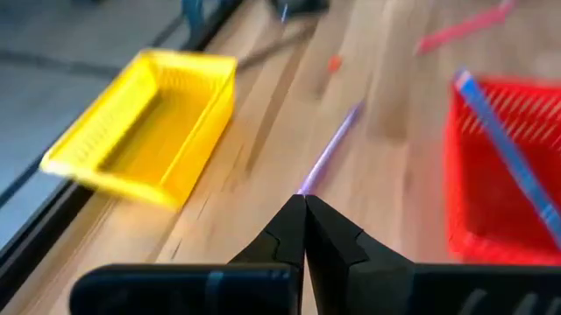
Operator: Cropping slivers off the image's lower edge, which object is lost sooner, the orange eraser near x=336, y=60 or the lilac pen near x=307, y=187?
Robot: the lilac pen
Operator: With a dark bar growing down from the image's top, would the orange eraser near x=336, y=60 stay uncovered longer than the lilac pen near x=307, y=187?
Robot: no
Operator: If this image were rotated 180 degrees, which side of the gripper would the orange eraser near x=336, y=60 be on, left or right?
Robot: left
